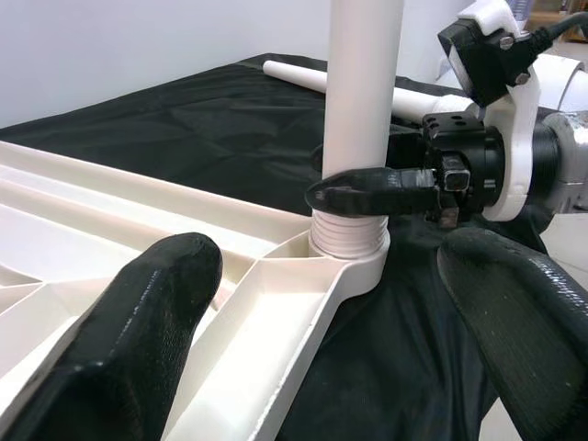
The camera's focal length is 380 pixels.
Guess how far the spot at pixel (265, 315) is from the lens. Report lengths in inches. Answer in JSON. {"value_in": 8.1}
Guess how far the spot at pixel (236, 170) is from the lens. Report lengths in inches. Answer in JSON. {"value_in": 14.9}
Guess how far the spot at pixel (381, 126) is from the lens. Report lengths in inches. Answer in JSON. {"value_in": 7.4}
